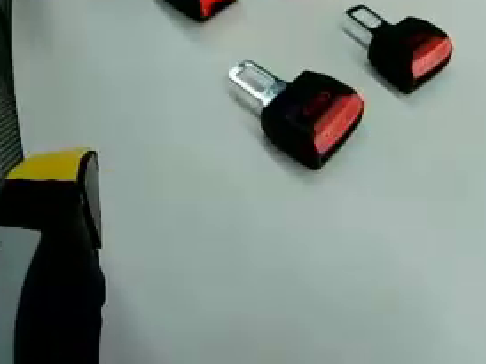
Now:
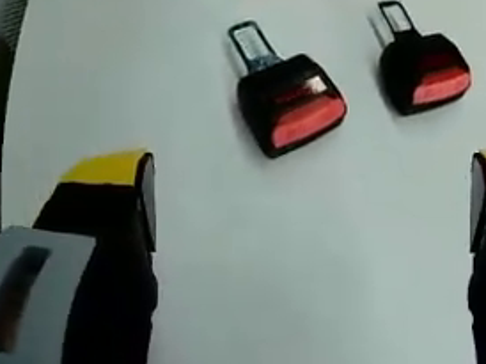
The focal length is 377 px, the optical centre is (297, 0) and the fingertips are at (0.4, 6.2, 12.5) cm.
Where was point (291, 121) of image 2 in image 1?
[324, 128]
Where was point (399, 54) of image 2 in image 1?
[383, 45]
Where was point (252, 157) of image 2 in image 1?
[297, 173]
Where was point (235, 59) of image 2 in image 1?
[244, 98]
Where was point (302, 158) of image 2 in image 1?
[341, 158]
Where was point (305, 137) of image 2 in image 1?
[341, 137]
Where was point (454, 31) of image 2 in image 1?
[417, 13]
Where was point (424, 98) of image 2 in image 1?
[421, 71]
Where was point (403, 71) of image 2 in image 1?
[393, 57]
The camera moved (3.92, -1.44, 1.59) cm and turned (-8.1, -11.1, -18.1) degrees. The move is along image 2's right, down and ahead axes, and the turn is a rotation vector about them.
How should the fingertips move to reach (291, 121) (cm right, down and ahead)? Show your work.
Same point in image 1: (324, 128)
Lens distortion: small
Corrected for the turn = (324, 128) rotated by (8.1, 11.1, 18.1) degrees = (363, 87)
Shift in x = 363 - 291 = 72 px
Pixels from centre = 363 - 297 = 66 px
Depth = (focal length * move right - pixels from centre * move ahead) / shift = (377 * 3.92 - 66 * 1.59) / 72 = (1477.84 - 104.94) / 72 = 1372.9 / 72 = 19.1 cm
Right of the camera ≈ -0.4 cm
Down from the camera ≈ 6.4 cm
From the fingertips = (right, down, depth) - fingertips = (-0.4, 6.4, 19.1) - (0.4, 6.2, 12.5) = (-0.8, 0.2, 6.6) cm
Is that point where the fingertips would close? no
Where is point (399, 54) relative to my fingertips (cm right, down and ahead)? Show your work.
Same point in image 1: (383, 45)
Lens distortion: small
Corrected for the turn = (383, 45) rotated by (8.1, 11.1, 18.1) degrees = (450, 31)
Shift in x = 450 - 399 = 51 px
Pixels from centre = 450 - 297 = 153 px
Depth = (focal length * move right - pixels from centre * move ahead) / shift = (377 * 3.92 - 153 * 1.59) / 51 = (1477.84 - 243.27) / 51 = 1234.57 / 51 = 24.2 cm
Right of the camera ≈ 6.8 cm
Down from the camera ≈ 3.6 cm
From the fingertips = (right, down, depth) - fingertips = (6.8, 3.6, 24.2) - (0.4, 6.2, 12.5) = (6.4, -2.6, 11.7) cm
Is that point where the fingertips would close? no
